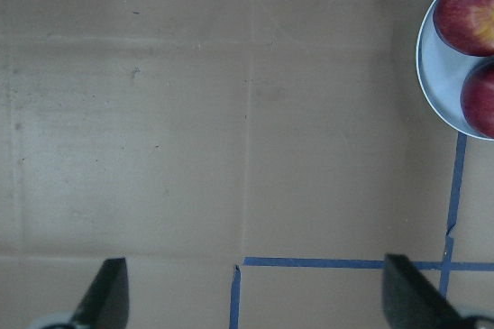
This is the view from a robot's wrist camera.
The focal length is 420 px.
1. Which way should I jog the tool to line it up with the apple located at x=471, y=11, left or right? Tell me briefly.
From what I can see, right.
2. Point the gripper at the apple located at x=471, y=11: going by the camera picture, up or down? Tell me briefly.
Needs to go up.
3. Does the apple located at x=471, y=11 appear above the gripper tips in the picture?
Yes.
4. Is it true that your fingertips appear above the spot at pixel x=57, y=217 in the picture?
No.
